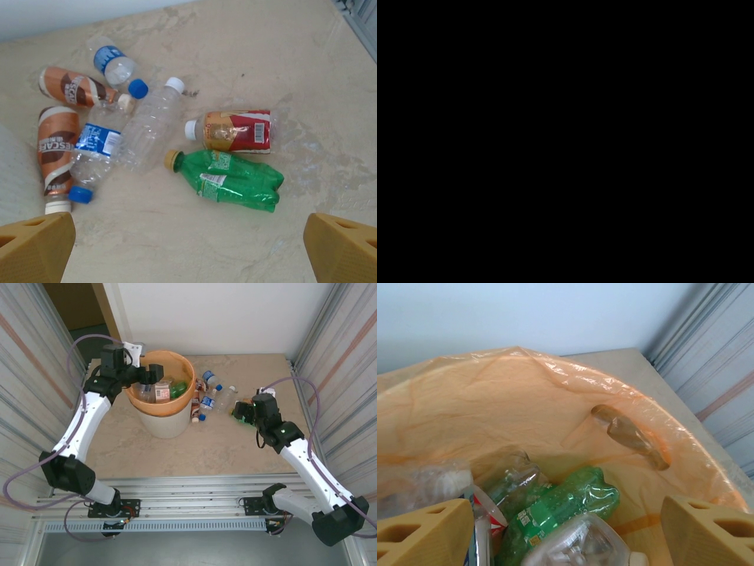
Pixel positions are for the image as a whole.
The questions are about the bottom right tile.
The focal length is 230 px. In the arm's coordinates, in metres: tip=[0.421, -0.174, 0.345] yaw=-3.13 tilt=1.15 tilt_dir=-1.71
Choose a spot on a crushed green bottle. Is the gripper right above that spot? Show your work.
Crushed green bottle: pixel (568, 509)
Where the gripper would land: (511, 560)
Error right in the picture ≈ 0.046 m
Error up in the picture ≈ 0.040 m
Picture right, in the arm's axes = (cos(yaw), sin(yaw)) = (cos(-3.13), sin(-3.13)) = (-1.000, -0.012)
Picture up, in the arm's axes = (-sin(yaw), cos(yaw)) = (0.012, -1.000)
Move = error right × picture right + error up × picture up = 0.046 × (-1.000, -0.012) + 0.040 × (0.012, -1.000) = (-0.046, -0.041) m
Goal = tip + move = (0.421, -0.174) + (-0.046, -0.041) = (0.375, -0.215) m
Distance to move = √((-0.046)² + (-0.041)²) = 0.062 m
Lined up (within 0.02 m)? 0.062 ≥ 0.02, so no
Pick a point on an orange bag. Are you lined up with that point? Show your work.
Orange bag: pixel (495, 413)
Where the gripper would land: (511, 560)
Error right in the picture ≈ -0.040 m
Error up in the picture ≈ 0.105 m
Picture right, in the arm's axes = (cos(yaw), sin(yaw)) = (cos(-3.13), sin(-3.13)) = (-1.000, -0.012)
Picture up, in the arm's axes = (-sin(yaw), cos(yaw)) = (0.012, -1.000)
Move = error right × picture right + error up × picture up = -0.040 × (-1.000, -0.012) + 0.105 × (0.012, -1.000) = (0.041, -0.105) m
Goal = tip + move = (0.421, -0.174) + (0.041, -0.105) = (0.462, -0.279) m
Distance to move = √(0.041² + (-0.105)²) = 0.113 m
Lined up (within 0.02 m)? 0.113 ≥ 0.02, so no
